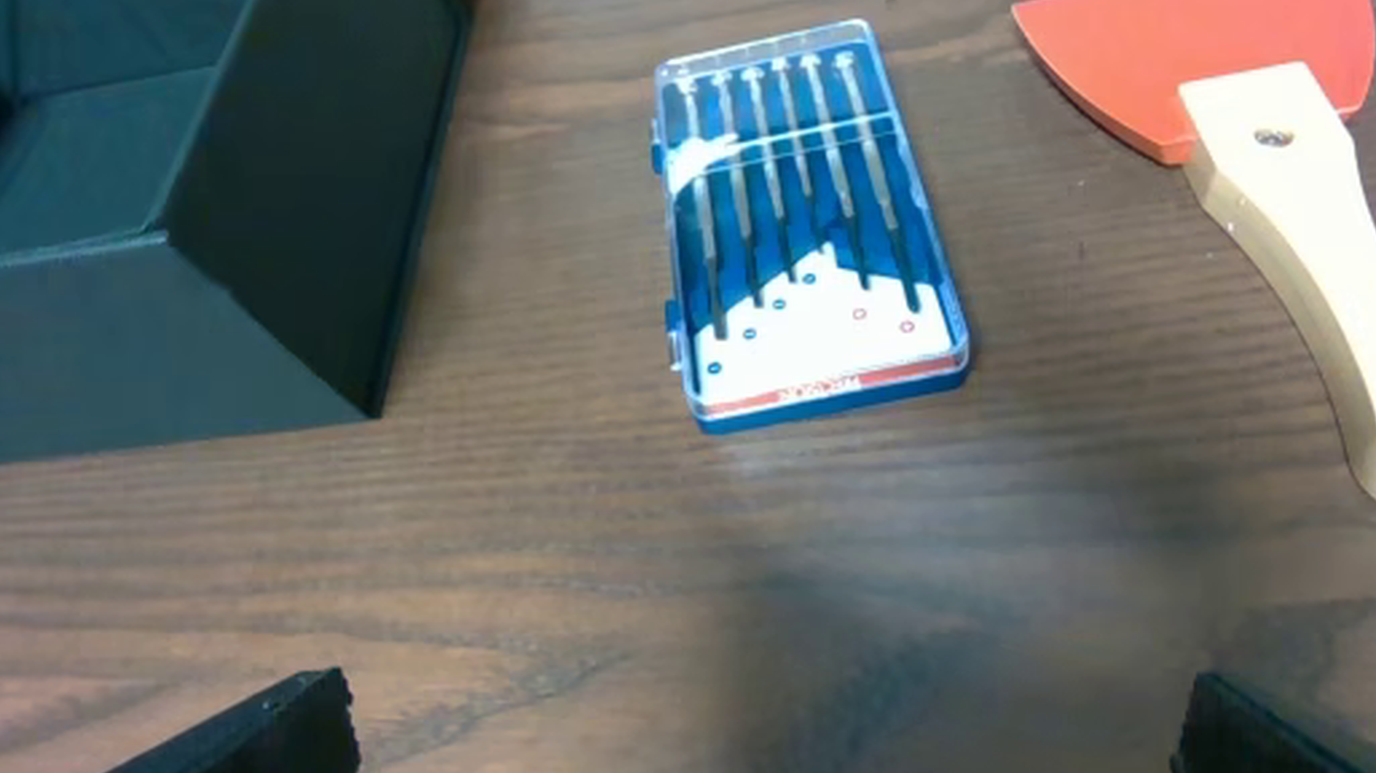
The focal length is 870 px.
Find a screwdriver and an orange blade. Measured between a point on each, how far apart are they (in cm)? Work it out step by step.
Screwdriver: pixel (848, 57), depth: about 27.3 cm
Orange blade: pixel (1146, 36), depth: about 25.1 cm
Gap across the image: about 8.4 cm
Depth gap = 27.3 - 25.1 = 2.2 cm
Total distance = sqrt(gap across the image^2 + depth gap^2) = sqrt(8.4^2 + 2.2^2) = 8.7 cm
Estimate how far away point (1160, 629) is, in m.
0.18
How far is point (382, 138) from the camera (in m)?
0.26
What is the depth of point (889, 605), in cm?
19.2
